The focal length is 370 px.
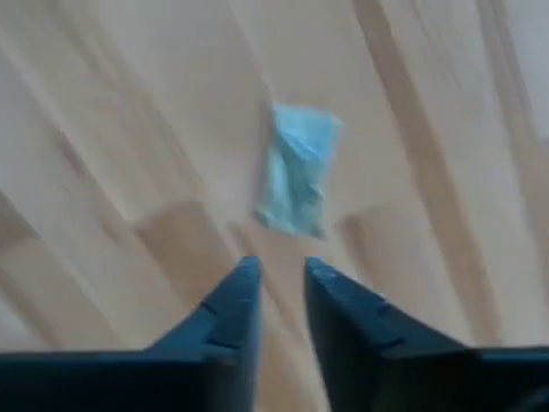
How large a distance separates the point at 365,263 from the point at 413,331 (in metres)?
0.136

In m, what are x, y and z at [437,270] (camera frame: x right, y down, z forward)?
(0.087, 0.035, 0.205)

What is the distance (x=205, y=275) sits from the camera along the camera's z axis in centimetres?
19.3

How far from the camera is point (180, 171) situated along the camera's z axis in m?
0.170

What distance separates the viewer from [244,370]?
6.5 centimetres

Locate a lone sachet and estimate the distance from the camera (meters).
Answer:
(297,169), 0.175 meters

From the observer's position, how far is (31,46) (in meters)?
0.143

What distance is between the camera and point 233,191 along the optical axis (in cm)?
17.6

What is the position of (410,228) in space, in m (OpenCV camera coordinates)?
(0.068, 0.011, 0.193)

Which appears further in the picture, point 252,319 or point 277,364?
point 277,364

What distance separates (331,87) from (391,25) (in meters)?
0.033

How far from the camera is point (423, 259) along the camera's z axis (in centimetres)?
20.1

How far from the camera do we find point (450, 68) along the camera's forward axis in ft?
0.534

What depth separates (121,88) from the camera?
0.153 meters

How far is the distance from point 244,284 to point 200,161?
96 millimetres

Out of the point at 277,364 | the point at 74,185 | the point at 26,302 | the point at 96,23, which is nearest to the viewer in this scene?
the point at 96,23

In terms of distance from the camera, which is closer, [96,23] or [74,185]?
[96,23]

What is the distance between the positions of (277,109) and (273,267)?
81 millimetres
